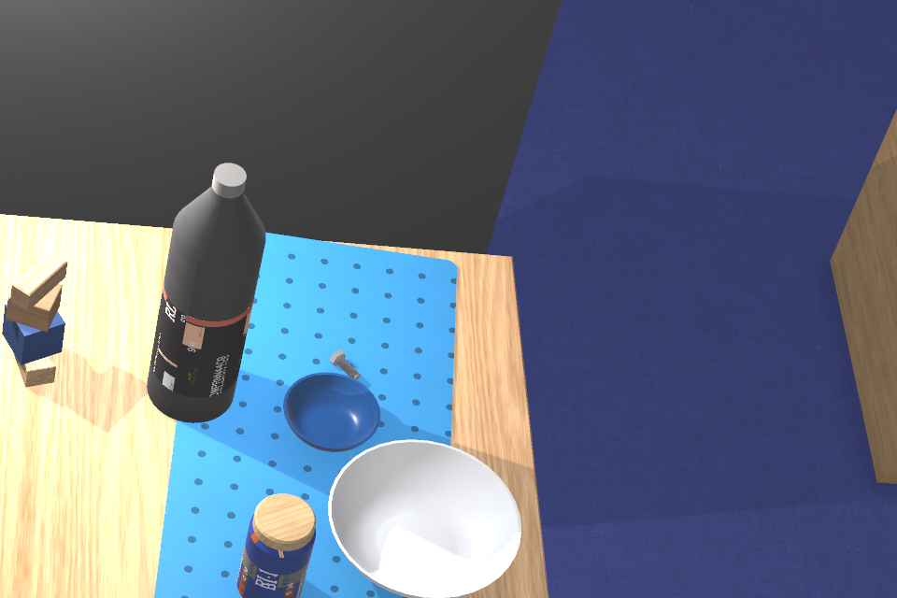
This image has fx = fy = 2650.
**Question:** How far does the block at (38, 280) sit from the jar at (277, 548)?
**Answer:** 0.37 m

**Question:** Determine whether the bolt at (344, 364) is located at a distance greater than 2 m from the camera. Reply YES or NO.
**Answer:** YES

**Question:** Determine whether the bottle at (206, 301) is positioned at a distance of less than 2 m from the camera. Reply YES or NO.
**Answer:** NO

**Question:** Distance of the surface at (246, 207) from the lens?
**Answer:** 2.46 m

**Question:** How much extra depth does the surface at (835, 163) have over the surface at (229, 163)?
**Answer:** 1.68 m

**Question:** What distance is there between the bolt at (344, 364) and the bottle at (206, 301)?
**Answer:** 0.25 m

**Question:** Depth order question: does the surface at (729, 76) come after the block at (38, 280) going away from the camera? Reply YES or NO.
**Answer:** YES

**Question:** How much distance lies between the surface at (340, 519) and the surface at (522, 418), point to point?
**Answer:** 0.26 m

